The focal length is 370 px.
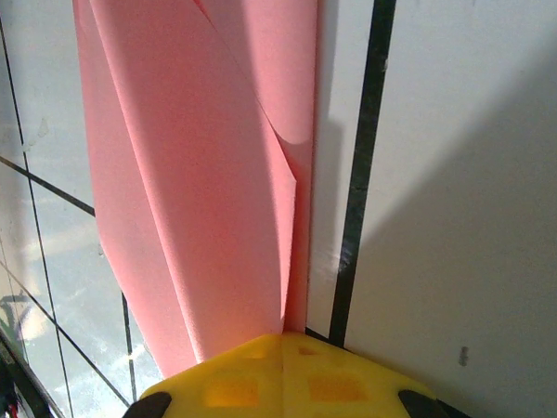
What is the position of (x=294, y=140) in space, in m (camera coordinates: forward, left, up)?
(0.077, -0.003, 0.014)

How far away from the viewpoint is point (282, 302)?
0.088 metres

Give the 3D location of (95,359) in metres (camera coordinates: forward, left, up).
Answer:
(0.198, 0.101, -0.083)

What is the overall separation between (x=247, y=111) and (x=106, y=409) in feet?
0.674

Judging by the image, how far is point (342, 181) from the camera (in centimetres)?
7.3

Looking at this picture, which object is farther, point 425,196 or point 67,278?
point 67,278

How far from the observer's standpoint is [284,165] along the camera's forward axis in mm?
79

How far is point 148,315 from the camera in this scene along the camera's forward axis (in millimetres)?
137

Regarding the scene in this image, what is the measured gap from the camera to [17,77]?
178 mm

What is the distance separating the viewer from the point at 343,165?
72 millimetres

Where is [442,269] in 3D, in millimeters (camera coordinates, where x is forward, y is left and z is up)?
(63, -28, -11)

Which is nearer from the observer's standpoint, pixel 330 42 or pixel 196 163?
pixel 330 42

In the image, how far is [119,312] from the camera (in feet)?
0.526

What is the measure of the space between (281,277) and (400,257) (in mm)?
29

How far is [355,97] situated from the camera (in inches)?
2.64

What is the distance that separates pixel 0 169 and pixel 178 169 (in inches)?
8.38

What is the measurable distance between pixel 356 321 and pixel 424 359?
0.015 metres

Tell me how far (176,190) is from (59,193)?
112 millimetres

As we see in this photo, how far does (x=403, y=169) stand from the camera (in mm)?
64

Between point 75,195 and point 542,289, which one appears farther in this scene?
point 75,195

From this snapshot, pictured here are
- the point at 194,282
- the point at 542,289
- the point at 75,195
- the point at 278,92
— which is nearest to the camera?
the point at 542,289

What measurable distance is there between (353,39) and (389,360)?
0.062 m

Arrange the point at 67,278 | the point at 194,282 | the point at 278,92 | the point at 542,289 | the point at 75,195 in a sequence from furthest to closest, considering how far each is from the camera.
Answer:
the point at 67,278 → the point at 75,195 → the point at 194,282 → the point at 278,92 → the point at 542,289
